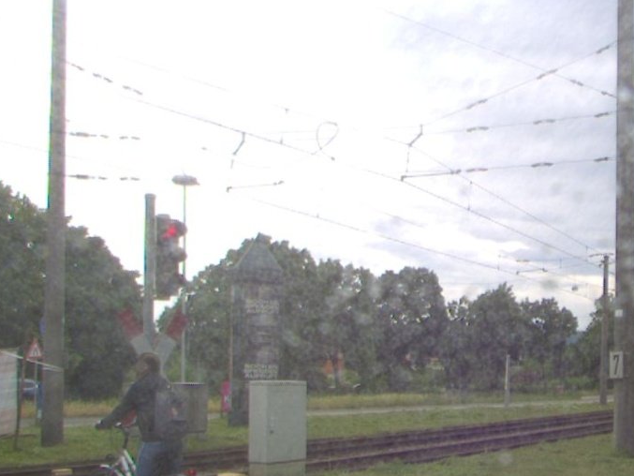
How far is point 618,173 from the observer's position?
17620 mm

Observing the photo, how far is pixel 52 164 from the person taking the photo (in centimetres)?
2041

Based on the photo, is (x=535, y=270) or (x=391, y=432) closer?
(x=391, y=432)

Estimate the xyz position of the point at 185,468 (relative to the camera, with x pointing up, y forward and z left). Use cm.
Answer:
(-185, 774, 107)

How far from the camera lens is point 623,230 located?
17.4 metres

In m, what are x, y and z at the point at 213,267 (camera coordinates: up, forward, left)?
(-2.60, 81.83, 8.58)

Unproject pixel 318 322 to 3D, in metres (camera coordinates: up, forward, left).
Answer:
(-6.54, 74.25, -0.29)

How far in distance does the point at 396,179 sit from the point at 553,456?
6004mm

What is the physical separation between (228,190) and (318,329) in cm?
5552

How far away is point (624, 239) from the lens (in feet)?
56.8

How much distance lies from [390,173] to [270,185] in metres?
2.48

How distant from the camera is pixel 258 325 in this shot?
26.4 meters

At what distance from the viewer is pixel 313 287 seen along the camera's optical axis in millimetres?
77741

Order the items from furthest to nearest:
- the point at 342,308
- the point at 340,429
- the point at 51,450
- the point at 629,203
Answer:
the point at 342,308
the point at 340,429
the point at 51,450
the point at 629,203

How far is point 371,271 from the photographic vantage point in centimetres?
8029

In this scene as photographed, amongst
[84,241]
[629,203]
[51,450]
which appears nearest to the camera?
[629,203]

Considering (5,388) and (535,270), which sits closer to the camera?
(5,388)

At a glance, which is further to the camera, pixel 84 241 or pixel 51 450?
pixel 84 241

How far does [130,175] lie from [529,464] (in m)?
10.1

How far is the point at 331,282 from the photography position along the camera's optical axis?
7575 cm

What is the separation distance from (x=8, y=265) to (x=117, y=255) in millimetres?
8643

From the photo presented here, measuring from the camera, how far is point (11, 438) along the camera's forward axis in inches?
801

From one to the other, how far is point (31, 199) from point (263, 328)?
4252cm
